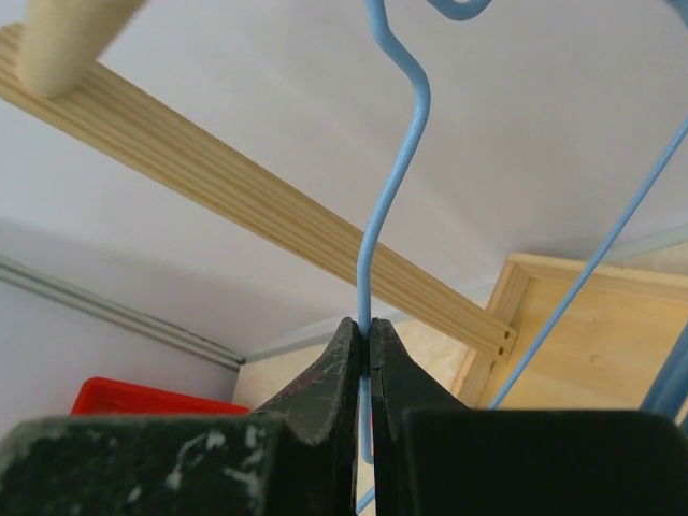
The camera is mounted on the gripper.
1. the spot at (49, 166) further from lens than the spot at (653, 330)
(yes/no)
Yes.
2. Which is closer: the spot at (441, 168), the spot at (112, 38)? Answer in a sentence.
The spot at (112, 38) is nearer the lens.
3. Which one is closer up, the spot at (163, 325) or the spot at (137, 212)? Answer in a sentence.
The spot at (137, 212) is closer to the camera.
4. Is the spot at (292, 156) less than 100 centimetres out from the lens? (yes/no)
Yes.
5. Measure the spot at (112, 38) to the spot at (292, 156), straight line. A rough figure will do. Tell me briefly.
Approximately 38 centimetres.
